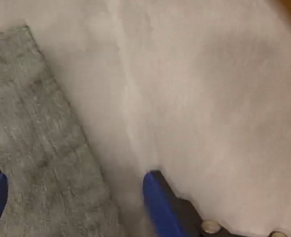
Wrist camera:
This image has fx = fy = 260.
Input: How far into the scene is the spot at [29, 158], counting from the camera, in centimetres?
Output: 13.0 cm.
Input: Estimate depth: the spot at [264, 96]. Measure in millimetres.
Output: 142 mm.
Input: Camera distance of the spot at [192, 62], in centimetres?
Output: 15.3 cm.
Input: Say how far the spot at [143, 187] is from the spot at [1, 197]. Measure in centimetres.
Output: 6.5 cm.
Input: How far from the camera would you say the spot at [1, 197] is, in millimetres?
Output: 93 mm.
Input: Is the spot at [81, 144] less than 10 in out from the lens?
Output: Yes.
